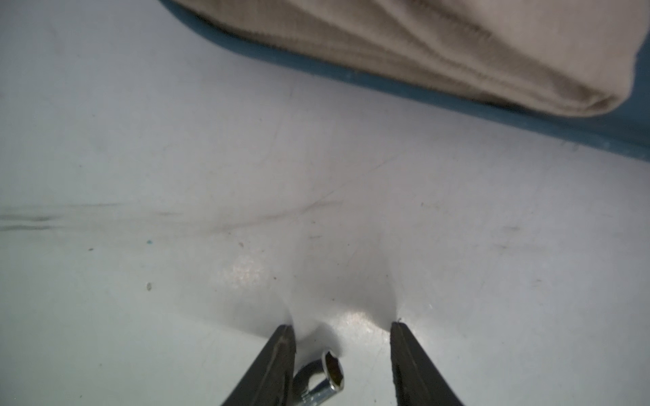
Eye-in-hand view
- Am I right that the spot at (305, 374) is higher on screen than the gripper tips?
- No
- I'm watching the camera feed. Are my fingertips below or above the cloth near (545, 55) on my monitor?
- Below
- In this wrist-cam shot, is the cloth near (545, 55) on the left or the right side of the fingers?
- Right
